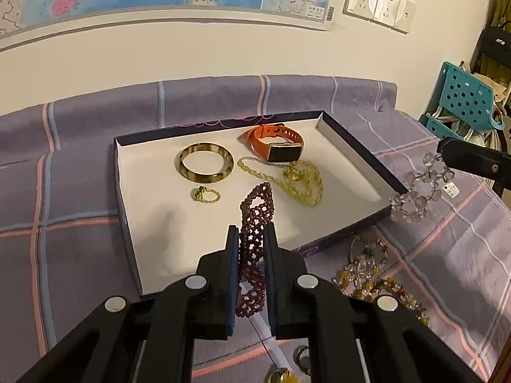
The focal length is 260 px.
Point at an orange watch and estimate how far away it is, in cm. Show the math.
Location: (279, 152)
Endpoints: (249, 143), (303, 143)
Apparent span = 303 - 249 = 54 px
Actual span ≈ 6.6 cm
Depth = focal length · actual span / apparent span = 260 · 6.6 / 54 = 31.8 cm
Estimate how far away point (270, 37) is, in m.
0.39
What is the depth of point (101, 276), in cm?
17.4
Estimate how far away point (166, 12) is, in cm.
28.9
